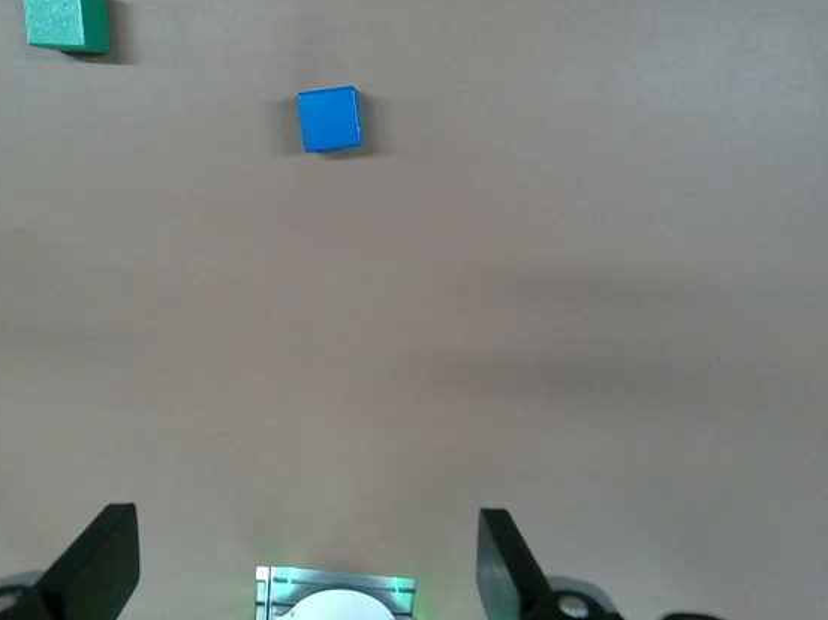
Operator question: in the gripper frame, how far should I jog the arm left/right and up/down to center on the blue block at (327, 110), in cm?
The gripper should go 0.8 cm left and 19.1 cm up.
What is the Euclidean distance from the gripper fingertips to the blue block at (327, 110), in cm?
Around 40.1 cm to the blue block at (327, 110).
